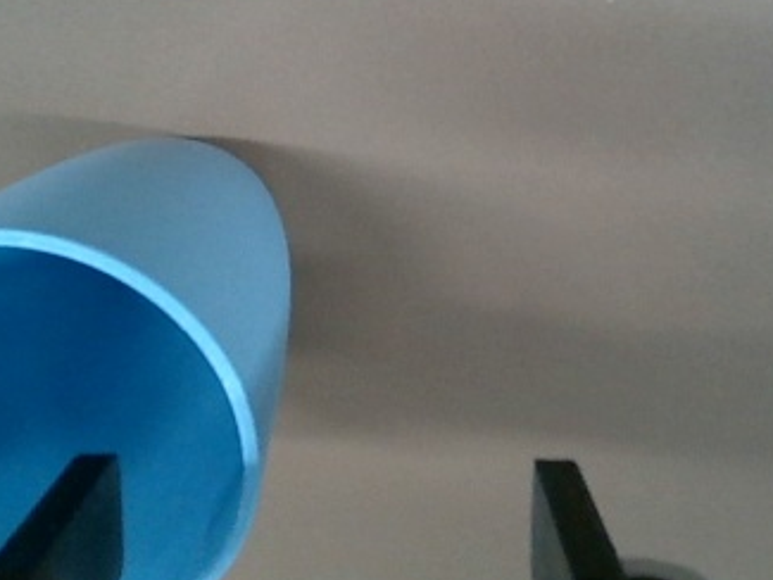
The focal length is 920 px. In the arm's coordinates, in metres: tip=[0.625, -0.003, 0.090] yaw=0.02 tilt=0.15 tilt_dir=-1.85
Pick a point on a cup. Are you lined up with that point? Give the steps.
Cup: pixel (98, 307)
Spot straight below the gripper: (365, 295)
Gap right in the image ≈ -0.068 m
Gap up in the image ≈ 0.002 m
Image right, in the arm's axes = (cos(yaw), sin(yaw)) = (cos(0.02), sin(0.02)) = (1.000, 0.020)
Image up, in the arm's axes = (-sin(yaw), cos(yaw)) = (-0.020, 1.000)
Move = gap right · image right + gap up · image up = -0.068 · (1.000, 0.020) + 0.002 · (-0.020, 1.000) = (-0.068, 0.001) m
Target = tip + move = (0.625, -0.003) + (-0.068, 0.001) = (0.557, -0.002) m
Length of the move = √((-0.068)² + 0.001²) = 0.068 m
Lined up (within 0.02 m)? 0.068 ≥ 0.02, so no
